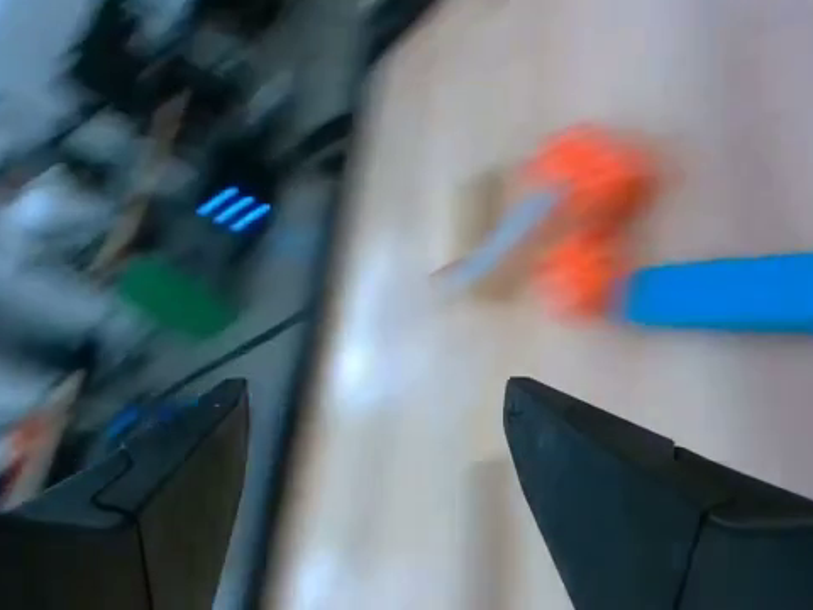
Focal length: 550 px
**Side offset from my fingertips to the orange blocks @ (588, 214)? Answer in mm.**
right: 115

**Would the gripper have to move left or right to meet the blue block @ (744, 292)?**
right

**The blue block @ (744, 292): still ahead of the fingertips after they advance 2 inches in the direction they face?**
Yes.

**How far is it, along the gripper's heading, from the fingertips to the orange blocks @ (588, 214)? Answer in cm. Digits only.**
16.5

